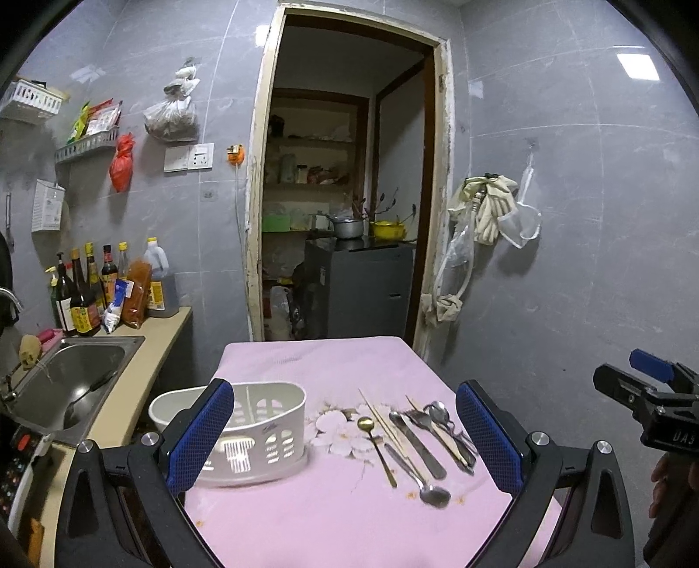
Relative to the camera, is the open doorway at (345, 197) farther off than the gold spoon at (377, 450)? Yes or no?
Yes.

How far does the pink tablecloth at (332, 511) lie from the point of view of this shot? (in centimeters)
25.8 centimeters.

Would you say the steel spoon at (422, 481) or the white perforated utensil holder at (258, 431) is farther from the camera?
The steel spoon.

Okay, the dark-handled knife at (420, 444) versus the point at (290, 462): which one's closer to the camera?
The point at (290, 462).

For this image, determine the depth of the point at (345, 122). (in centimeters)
191.6 centimeters.

